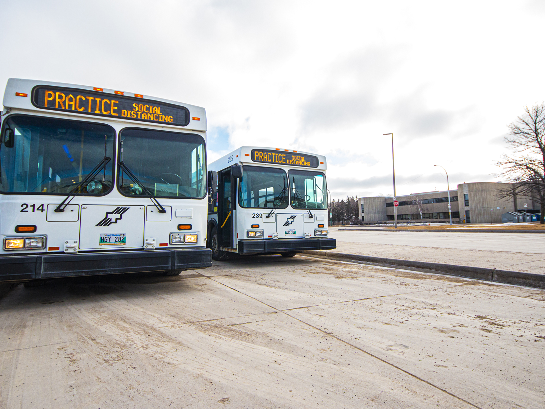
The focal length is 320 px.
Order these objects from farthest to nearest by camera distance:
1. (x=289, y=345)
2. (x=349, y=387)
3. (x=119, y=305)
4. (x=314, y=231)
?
(x=314, y=231)
(x=119, y=305)
(x=289, y=345)
(x=349, y=387)

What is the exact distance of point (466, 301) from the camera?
4.87 metres

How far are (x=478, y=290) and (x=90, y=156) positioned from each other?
22.3ft

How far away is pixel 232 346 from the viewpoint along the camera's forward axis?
3.16 metres

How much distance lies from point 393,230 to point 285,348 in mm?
31028

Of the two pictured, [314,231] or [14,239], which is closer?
[14,239]

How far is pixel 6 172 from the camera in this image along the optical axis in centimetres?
443

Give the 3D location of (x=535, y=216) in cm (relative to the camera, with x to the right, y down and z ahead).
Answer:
(4430, 202, 5548)

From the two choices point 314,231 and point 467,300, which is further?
point 314,231

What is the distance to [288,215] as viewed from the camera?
891cm

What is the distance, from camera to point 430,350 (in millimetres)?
3093

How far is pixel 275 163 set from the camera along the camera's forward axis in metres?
9.05

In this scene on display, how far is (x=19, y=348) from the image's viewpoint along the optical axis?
10.2 feet

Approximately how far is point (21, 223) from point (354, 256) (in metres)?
8.18

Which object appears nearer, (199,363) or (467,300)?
(199,363)

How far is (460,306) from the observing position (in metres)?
4.63

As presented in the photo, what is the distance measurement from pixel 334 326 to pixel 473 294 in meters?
2.98

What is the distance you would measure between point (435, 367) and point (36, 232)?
16.6 ft

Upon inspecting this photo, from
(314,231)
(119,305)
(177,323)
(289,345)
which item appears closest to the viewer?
(289,345)

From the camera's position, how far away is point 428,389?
7.88ft

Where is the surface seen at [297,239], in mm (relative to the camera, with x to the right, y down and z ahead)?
(669, 966, 8883)

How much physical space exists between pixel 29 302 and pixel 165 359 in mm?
3424

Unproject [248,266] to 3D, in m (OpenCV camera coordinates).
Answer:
(-0.67, 1.73, 8.93)
